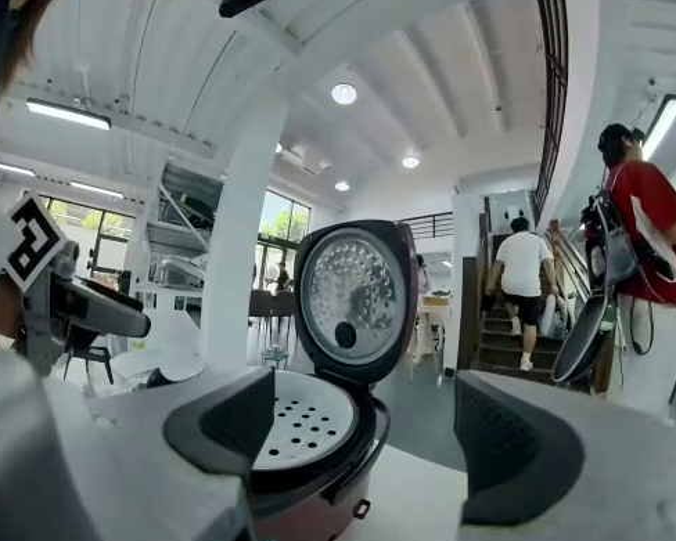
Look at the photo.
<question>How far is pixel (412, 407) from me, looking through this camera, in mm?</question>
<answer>1428 mm</answer>
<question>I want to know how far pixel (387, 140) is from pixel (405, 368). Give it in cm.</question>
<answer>586.3 cm</answer>
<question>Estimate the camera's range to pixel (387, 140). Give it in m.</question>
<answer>5.331 m</answer>
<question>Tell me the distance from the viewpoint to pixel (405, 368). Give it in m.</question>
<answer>2.216 m</answer>
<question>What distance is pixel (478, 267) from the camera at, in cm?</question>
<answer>190.3 cm</answer>
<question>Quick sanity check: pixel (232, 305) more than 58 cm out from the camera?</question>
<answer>Yes</answer>
